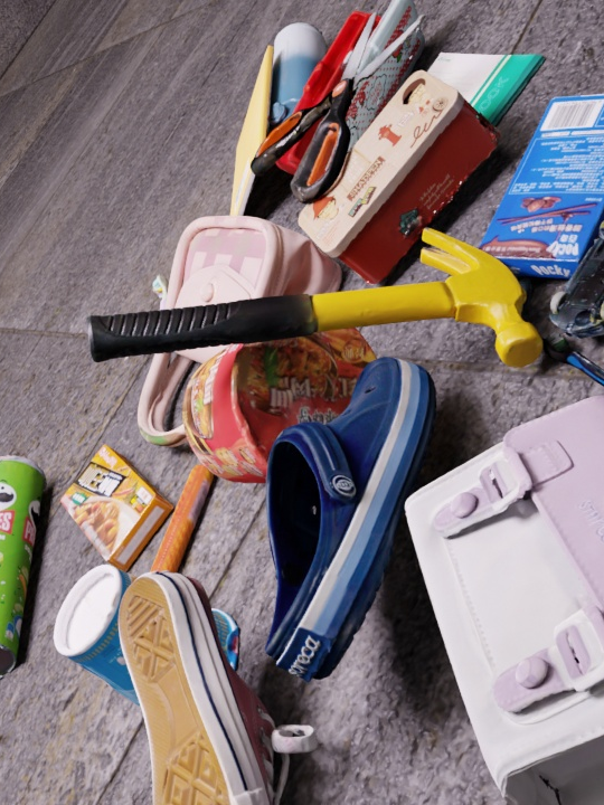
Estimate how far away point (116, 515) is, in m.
0.97
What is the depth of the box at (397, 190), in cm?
88.0
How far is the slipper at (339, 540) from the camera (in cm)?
65.7
